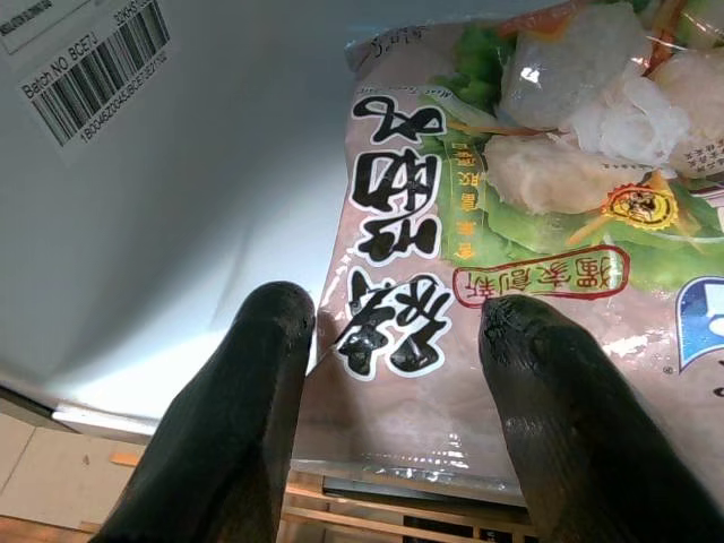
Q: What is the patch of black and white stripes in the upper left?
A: It's a printed barcode on a white label.
Q: How far from the camera would you say the pink frozen-food bag at (531, 192) is?
A: approx. 116 mm
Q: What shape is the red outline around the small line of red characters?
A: A rounded rectangle
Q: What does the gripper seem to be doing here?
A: It seems to be reaching in to grasp a food package by its edge.
